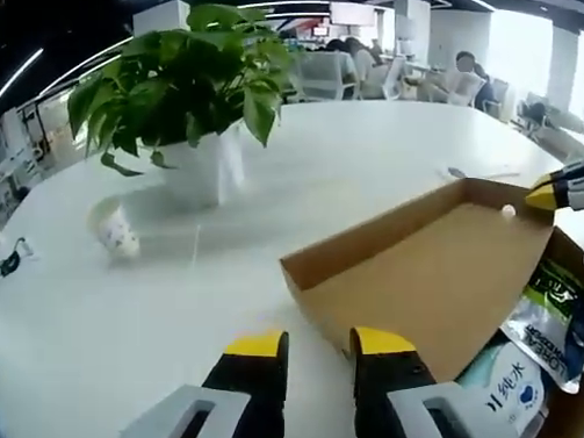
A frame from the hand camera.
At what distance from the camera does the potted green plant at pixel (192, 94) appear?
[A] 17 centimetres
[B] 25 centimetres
[B] 25 centimetres

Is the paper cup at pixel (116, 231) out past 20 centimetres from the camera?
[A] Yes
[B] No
[A] Yes

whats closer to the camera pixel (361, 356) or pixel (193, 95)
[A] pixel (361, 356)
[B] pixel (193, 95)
[A] pixel (361, 356)

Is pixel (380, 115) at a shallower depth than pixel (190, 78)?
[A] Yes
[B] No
[B] No

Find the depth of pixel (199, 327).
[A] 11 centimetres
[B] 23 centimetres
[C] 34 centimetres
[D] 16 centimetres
[B] 23 centimetres

